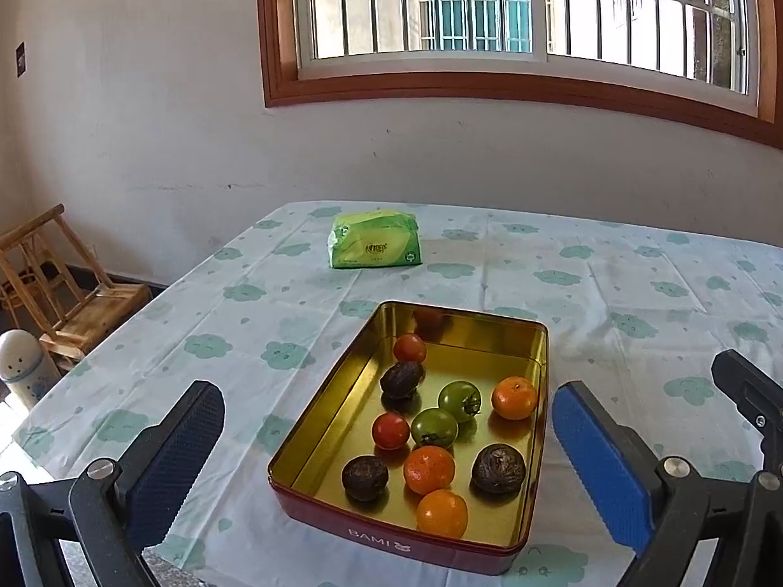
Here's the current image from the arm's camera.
Whats the length of the green tissue pack seen at (367, 238)
(Unit: m) Roughly is fine.
0.13

